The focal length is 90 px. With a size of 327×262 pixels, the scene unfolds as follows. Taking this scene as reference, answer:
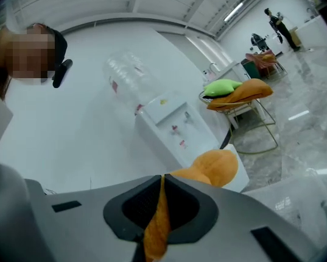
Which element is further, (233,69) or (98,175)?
(233,69)

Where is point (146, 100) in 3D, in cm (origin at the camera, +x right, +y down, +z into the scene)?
(-9.8, -17.2, 51.1)

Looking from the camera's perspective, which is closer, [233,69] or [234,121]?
[233,69]

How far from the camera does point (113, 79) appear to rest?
0.506 m

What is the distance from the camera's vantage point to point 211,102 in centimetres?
76.1

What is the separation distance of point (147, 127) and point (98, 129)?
0.397 meters

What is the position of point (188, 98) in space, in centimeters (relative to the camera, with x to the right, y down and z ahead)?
(28.6, -36.2, 97.9)

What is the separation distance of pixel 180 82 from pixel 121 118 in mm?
781

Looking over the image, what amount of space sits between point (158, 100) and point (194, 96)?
2.440 feet

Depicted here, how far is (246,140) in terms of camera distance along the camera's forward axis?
0.857 m

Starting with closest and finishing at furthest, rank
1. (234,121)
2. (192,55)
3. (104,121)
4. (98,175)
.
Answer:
(98,175)
(104,121)
(234,121)
(192,55)

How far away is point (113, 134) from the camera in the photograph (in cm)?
59.8

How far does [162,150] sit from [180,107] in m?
0.263

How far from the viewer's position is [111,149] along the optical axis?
1.871 ft

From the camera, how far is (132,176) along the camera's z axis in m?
0.574

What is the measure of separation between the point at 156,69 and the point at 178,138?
2.829 feet

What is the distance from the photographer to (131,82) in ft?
1.610

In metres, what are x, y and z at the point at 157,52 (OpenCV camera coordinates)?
(-0.075, -1.061, 1.029)

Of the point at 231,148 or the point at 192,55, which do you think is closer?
the point at 231,148

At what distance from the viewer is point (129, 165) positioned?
1.922 feet

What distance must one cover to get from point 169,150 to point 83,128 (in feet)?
1.999

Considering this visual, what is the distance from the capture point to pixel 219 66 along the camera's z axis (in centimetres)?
215.8

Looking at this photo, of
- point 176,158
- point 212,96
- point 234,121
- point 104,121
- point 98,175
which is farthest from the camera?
point 234,121
